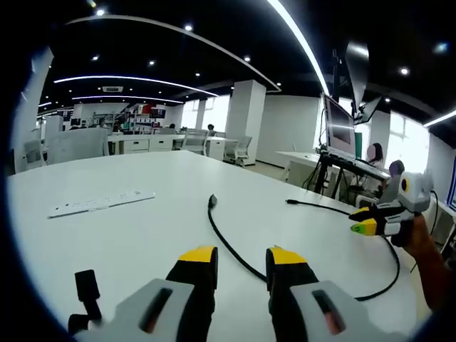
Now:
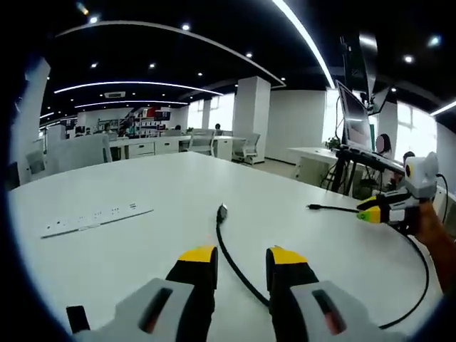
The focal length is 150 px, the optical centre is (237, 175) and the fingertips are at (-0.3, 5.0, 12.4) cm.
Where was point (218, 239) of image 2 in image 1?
[211, 222]
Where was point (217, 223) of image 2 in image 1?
[209, 208]
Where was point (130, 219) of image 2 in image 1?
[133, 203]
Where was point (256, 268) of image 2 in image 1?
[249, 253]
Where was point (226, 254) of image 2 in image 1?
[220, 236]
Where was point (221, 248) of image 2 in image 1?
[215, 231]
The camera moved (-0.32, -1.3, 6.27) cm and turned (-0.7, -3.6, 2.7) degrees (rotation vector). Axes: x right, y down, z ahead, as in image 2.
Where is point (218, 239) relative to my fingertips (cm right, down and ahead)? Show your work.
Same point in image 1: (211, 222)
Lens distortion: too large to triangulate
Depth ≈ 19.2 cm
Right of the camera ≈ -2.6 cm
Down from the camera ≈ 8.8 cm
Offset = (right, down, depth) - fingertips = (-2.6, 8.8, 19.2) - (-0.3, 5.0, 12.4) = (-2.3, 3.8, 6.8) cm
Between the fingers? no
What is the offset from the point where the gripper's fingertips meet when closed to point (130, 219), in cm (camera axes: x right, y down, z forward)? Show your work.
Same point in image 1: (133, 203)
Lens distortion: too large to triangulate
Depth ≈ 21.2 cm
Right of the camera ≈ -19.6 cm
Down from the camera ≈ 8.0 cm
Offset = (right, down, depth) - fingertips = (-19.6, 8.0, 21.2) - (-0.3, 5.0, 12.4) = (-19.3, 3.0, 8.8) cm
Between the fingers? no
